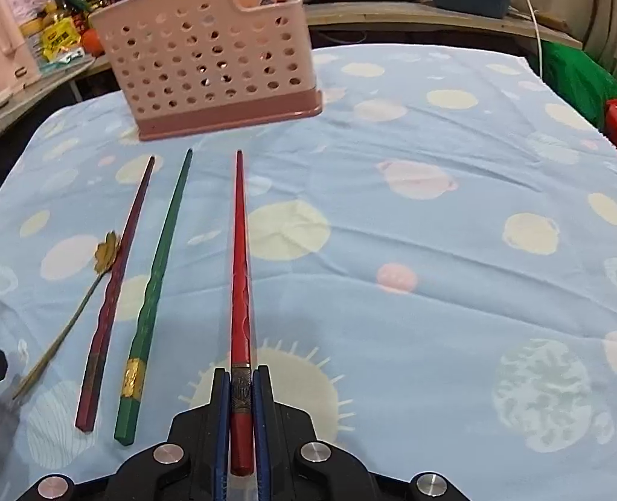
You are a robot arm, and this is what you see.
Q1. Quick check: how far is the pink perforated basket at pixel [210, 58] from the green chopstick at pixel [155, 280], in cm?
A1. 20.3 cm

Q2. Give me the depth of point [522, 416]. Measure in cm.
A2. 12.1 cm

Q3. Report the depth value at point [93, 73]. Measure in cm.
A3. 64.8 cm

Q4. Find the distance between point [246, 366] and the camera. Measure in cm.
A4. 12.5 cm

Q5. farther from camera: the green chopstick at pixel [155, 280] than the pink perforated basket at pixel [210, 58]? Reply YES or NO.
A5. NO

